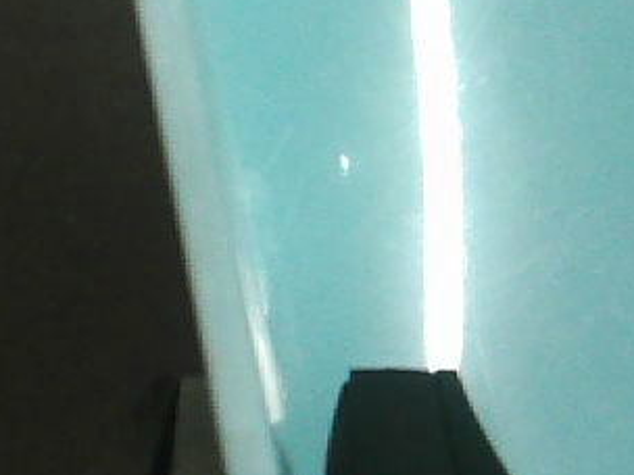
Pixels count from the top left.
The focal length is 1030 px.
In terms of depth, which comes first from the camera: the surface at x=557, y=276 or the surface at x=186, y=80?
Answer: The surface at x=186, y=80.
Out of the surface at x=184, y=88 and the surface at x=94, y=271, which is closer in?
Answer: The surface at x=184, y=88.
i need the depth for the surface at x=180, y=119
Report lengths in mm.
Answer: Approx. 143 millimeters.
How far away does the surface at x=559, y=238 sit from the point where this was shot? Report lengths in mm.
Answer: Approx. 182 millimeters.
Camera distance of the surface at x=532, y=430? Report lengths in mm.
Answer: Approx. 174 millimeters.
